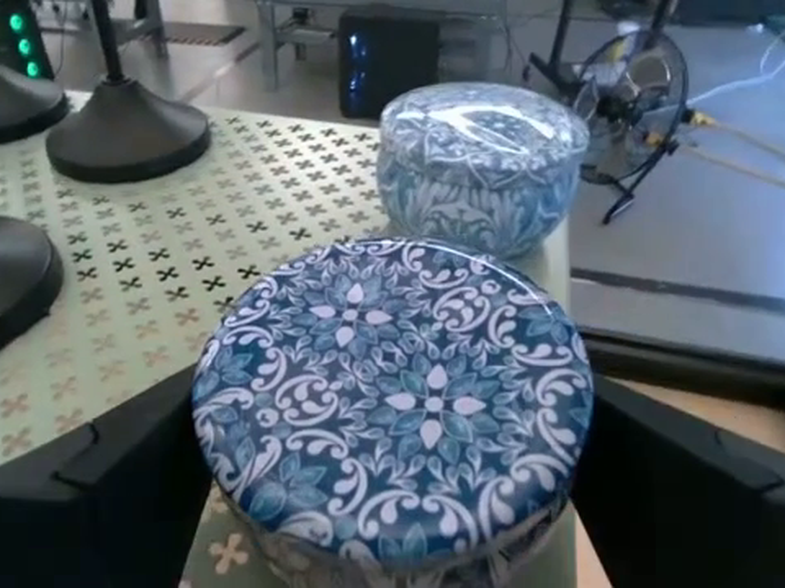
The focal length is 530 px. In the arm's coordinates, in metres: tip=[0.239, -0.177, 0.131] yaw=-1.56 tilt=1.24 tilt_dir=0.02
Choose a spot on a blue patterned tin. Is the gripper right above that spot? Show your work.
Blue patterned tin: at (390, 392)
Spot straight below the gripper: (391, 380)
Error right in the picture ≈ -0.002 m
Error up in the picture ≈ -0.021 m
Picture right, in the arm's axes = (cos(yaw), sin(yaw)) = (cos(-1.56), sin(-1.56)) = (0.011, -1.000)
Picture up, in the arm's axes = (-sin(yaw), cos(yaw)) = (1.000, 0.011)
Move = error right × picture right + error up × picture up = -0.002 × (0.011, -1.000) + (-0.021) × (1.000, 0.011) = (-0.021, 0.002) m
New position = tip + move = (0.239, -0.177) + (-0.021, 0.002) = (0.218, -0.175) m
Length of the move = √((-0.021)² + 0.002²) = 0.021 m
Lined up (within 0.02 m)? 0.021 ≥ 0.02, so no
